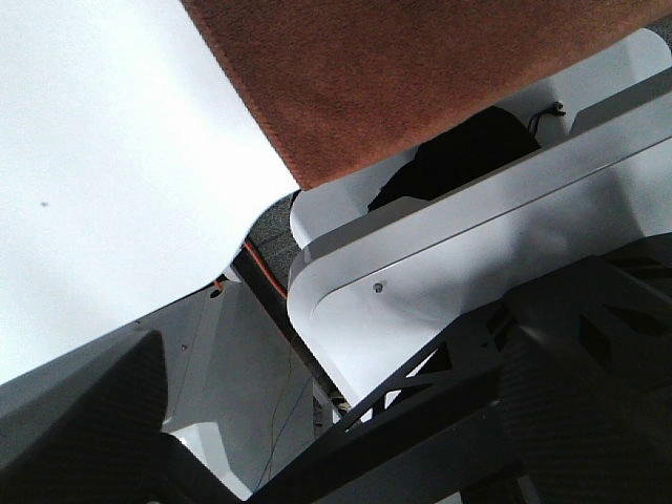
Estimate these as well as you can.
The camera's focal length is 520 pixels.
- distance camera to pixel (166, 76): 21.4 cm
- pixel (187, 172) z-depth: 23.5 cm
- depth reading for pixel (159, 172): 23.5 cm
